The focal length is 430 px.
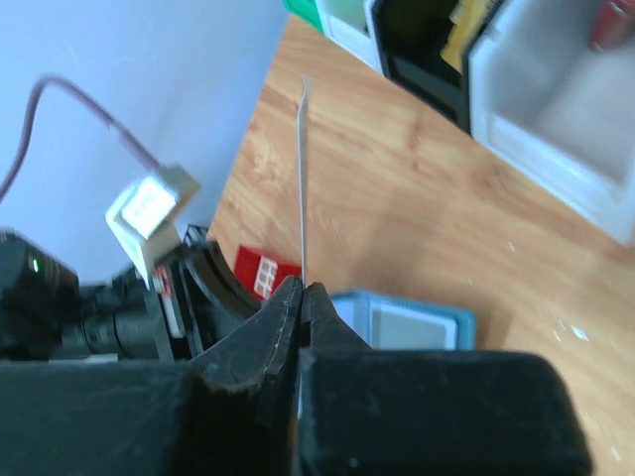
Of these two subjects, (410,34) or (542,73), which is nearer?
(542,73)

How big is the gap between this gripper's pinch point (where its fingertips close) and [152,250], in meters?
0.166

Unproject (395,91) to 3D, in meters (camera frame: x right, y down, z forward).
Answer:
(0.076, -0.142, 0.411)

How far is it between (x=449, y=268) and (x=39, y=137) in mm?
560

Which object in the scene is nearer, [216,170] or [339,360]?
[339,360]

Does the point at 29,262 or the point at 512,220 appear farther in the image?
the point at 512,220

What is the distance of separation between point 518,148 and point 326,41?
33.4cm

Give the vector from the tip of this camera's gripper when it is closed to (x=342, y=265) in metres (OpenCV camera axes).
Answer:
(0.030, 0.010, 0.280)

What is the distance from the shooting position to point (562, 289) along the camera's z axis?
26.7 cm

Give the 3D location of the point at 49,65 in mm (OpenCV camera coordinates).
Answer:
(-342, -219, 539)

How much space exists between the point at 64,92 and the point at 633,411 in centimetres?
67.1

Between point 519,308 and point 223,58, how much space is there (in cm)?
54.4

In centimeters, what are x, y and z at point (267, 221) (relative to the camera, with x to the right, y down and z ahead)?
(-6.5, -2.1, 55.8)

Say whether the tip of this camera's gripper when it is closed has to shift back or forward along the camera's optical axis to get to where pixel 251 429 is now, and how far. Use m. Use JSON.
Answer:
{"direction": "back", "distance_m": 0.098}

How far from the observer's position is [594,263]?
255 mm

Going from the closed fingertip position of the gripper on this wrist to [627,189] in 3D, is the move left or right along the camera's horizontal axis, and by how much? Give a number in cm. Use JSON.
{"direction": "right", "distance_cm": 15.1}

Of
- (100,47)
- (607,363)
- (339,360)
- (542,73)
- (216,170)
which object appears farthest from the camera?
(216,170)

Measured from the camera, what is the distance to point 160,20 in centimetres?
57.1

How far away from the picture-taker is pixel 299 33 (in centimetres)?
57.0

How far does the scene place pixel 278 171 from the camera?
0.554 meters

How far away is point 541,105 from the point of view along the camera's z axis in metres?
0.291

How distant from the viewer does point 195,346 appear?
298mm

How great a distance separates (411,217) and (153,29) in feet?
1.478

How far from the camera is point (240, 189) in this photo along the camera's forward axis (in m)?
0.628

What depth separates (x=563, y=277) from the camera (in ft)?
0.878

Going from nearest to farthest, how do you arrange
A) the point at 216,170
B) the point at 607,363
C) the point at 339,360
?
1. the point at 339,360
2. the point at 607,363
3. the point at 216,170

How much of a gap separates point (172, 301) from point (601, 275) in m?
0.268
